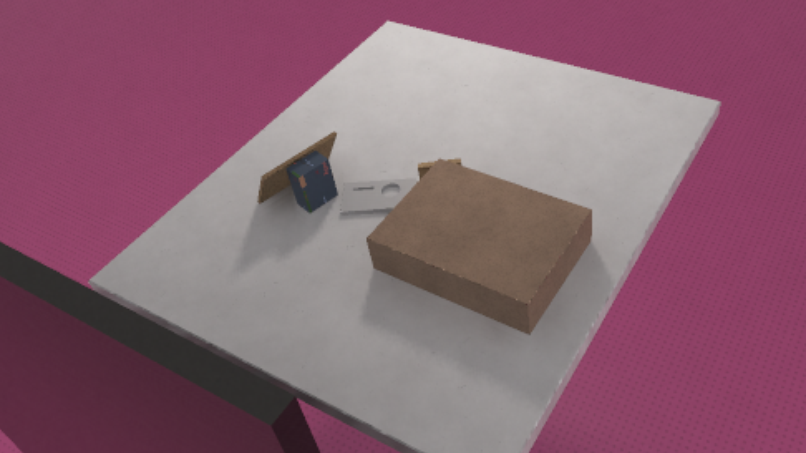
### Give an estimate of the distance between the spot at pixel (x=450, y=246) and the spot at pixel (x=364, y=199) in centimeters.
21.8

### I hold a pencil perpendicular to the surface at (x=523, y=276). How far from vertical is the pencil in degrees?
0

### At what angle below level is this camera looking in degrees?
44

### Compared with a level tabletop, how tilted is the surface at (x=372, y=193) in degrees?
1

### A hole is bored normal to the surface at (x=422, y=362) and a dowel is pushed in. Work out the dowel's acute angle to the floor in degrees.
90

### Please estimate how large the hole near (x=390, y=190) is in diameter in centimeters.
3.0

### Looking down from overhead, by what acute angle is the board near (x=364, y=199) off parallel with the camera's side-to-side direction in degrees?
3

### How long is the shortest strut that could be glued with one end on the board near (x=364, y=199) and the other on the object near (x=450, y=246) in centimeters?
1.2

